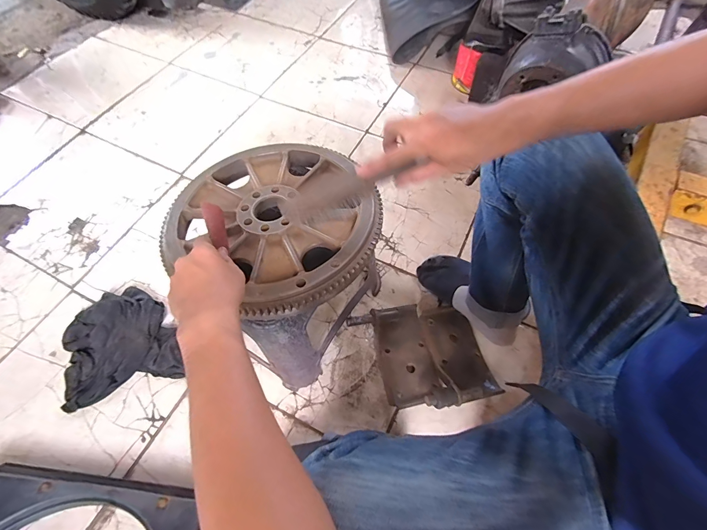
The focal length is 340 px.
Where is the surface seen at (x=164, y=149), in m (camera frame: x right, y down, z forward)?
(-0.581, -0.354, 1.038)

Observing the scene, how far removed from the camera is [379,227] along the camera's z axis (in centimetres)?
47.7

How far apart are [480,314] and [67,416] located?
83.8 centimetres

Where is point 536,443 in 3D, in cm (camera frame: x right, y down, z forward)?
(17.5, 17.0, 32.2)

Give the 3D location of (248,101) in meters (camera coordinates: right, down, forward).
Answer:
(-0.354, -0.553, 1.144)

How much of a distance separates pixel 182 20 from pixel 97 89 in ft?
1.648

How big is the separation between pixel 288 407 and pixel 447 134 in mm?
584

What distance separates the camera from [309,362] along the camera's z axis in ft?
2.026

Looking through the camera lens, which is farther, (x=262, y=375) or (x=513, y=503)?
(x=262, y=375)

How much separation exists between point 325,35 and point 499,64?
0.737 metres

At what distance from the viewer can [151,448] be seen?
653 mm

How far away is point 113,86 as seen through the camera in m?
1.160

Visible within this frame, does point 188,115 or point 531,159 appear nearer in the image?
point 531,159

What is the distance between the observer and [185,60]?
49.18 inches

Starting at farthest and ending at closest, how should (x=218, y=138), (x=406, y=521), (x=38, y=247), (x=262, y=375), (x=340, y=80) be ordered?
1. (x=340, y=80)
2. (x=218, y=138)
3. (x=38, y=247)
4. (x=262, y=375)
5. (x=406, y=521)

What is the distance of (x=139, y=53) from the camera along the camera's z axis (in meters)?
1.269

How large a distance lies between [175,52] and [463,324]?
142.4 centimetres

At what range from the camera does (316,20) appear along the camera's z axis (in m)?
1.386

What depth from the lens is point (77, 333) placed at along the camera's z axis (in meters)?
0.740

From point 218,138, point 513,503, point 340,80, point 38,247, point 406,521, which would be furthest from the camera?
point 340,80

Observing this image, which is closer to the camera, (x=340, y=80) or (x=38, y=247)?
(x=38, y=247)

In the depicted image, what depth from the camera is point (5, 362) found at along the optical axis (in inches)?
28.80

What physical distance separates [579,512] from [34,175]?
1408 millimetres
